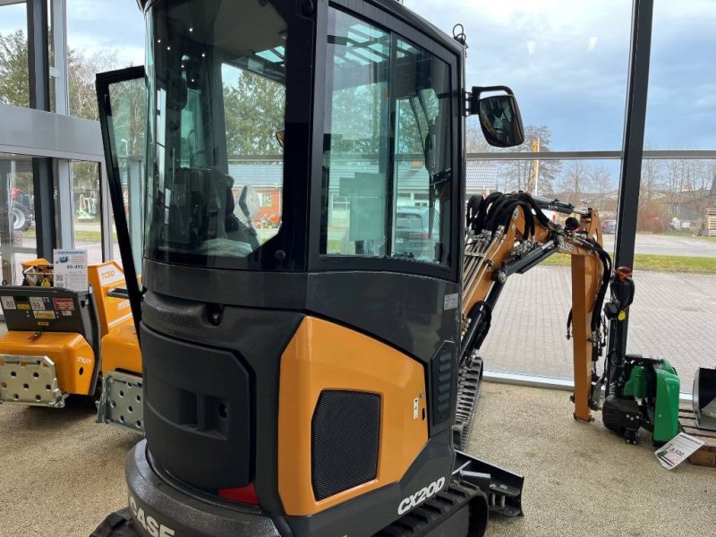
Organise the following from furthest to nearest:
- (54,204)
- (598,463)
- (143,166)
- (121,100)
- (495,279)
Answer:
(54,204), (598,463), (495,279), (121,100), (143,166)

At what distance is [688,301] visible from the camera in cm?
502

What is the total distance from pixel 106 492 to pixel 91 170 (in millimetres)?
4960

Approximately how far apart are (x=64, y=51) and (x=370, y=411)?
6954 millimetres

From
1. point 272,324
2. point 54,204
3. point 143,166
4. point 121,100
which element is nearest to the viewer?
point 272,324

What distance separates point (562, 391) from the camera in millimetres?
5086

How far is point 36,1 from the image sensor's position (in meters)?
6.36

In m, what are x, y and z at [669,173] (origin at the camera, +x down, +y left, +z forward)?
(-0.87, -2.85, 4.77)

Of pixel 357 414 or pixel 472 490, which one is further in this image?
pixel 472 490

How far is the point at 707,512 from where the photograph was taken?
3.02 m

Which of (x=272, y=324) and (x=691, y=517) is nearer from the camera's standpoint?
(x=272, y=324)

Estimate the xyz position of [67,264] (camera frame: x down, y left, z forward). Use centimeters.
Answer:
(-3, 213, 384)

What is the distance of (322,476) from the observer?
1544 millimetres

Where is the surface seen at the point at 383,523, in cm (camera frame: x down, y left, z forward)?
(85, -8, 174)

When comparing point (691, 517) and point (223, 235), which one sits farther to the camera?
point (691, 517)

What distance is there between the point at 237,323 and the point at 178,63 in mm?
828

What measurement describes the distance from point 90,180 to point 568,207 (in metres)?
5.94

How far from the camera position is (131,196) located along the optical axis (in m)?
2.37

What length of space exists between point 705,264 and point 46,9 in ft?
25.9

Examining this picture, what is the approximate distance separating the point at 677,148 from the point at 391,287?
4.21m

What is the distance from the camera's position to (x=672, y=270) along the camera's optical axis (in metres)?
5.03

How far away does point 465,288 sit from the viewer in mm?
2824

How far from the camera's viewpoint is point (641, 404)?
405 cm
